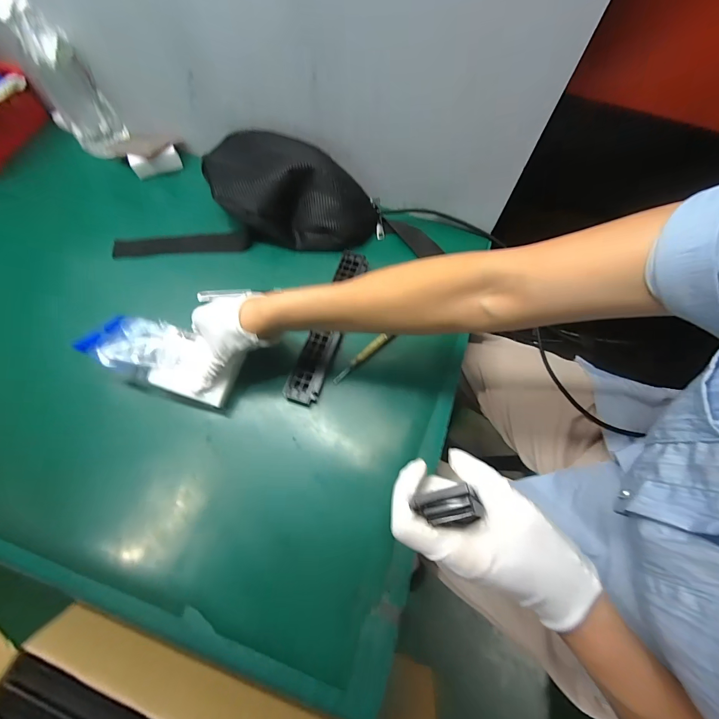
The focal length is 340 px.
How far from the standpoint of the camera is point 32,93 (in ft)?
1.811

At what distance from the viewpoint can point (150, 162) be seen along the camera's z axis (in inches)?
21.38

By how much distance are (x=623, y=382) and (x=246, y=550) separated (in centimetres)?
53.8

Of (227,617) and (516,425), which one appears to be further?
(516,425)

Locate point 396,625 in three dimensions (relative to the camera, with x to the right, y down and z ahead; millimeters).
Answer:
(36, 260, 337)

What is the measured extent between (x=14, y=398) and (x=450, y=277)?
0.640 m

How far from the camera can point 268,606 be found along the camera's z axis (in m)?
0.346

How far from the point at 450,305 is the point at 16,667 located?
1.922 feet

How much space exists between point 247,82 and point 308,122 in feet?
0.282

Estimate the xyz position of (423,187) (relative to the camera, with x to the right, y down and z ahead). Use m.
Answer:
(0.092, -0.245, 0.491)

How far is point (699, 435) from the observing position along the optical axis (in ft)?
0.688

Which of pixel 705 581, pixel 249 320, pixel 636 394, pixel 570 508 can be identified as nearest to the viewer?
pixel 705 581

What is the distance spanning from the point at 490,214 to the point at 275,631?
1.895 ft

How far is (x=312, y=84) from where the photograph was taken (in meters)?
0.415

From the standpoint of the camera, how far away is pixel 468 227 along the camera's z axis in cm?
53.2

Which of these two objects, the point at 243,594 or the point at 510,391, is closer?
the point at 243,594

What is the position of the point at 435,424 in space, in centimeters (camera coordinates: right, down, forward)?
(9.5, 8.1, 42.9)

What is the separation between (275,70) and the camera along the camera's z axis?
41.1 cm

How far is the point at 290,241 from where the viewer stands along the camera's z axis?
0.503 meters

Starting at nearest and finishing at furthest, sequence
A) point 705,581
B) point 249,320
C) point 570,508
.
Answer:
point 705,581
point 249,320
point 570,508

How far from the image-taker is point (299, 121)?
1.481 ft

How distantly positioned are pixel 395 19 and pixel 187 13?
236 millimetres
